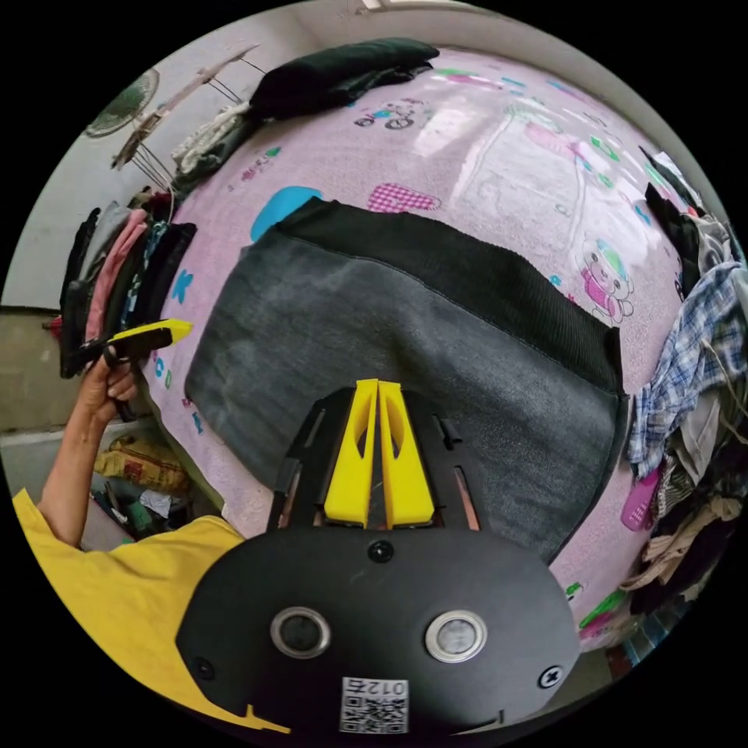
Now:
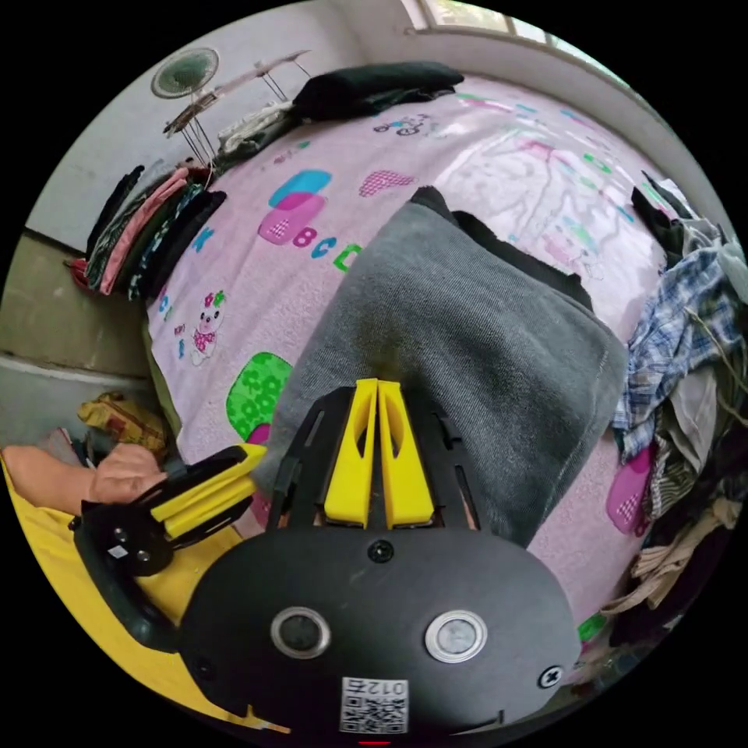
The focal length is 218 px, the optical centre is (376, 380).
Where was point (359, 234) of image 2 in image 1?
hidden
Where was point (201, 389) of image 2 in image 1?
[238, 470]
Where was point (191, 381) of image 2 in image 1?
[221, 459]
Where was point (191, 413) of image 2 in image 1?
[233, 492]
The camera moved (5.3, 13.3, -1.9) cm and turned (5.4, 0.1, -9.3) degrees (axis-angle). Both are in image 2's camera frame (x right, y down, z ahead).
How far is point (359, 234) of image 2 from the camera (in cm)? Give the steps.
In image 1: hidden, so can't triangulate
Estimated depth ~ 29.8 cm
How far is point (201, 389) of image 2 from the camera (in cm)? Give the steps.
In image 1: (238, 470)
Lens distortion: too large to triangulate
Estimated depth ~ 33.4 cm
